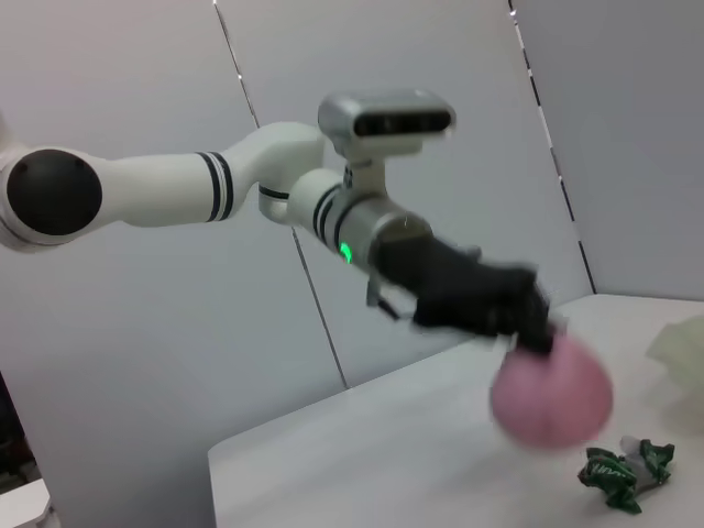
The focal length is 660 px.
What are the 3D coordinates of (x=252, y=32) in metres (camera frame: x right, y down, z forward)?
(-0.139, -0.303, 0.871)

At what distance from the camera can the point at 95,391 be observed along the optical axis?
84.1cm

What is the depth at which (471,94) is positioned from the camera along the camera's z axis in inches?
37.36

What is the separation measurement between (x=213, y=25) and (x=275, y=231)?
0.27 metres

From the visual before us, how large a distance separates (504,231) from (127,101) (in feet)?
1.78

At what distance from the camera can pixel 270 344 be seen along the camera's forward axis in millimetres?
898

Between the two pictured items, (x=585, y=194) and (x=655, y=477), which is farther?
(x=585, y=194)

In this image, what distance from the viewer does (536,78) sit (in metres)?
0.96

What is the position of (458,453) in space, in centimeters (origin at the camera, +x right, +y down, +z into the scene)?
(8.8, 16.7, 59.4)

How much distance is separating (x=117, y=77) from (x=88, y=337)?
1.066ft

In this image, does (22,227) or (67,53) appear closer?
(22,227)

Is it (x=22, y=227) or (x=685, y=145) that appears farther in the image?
(x=685, y=145)

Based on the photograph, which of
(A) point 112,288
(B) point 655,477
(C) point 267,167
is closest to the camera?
(B) point 655,477

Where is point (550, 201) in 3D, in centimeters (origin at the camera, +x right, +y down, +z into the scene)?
(28.2, -9.4, 98.8)

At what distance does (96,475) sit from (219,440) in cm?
15.4

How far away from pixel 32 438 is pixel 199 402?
7.89 inches

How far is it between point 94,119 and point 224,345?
32.8 cm

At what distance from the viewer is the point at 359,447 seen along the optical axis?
68.4 centimetres

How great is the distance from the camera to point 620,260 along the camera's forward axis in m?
0.93

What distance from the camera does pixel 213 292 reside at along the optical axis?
876 mm

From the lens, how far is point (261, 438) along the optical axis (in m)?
0.83

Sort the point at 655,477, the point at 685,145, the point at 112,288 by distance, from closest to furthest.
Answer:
the point at 655,477, the point at 685,145, the point at 112,288

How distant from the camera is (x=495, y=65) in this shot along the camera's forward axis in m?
0.96
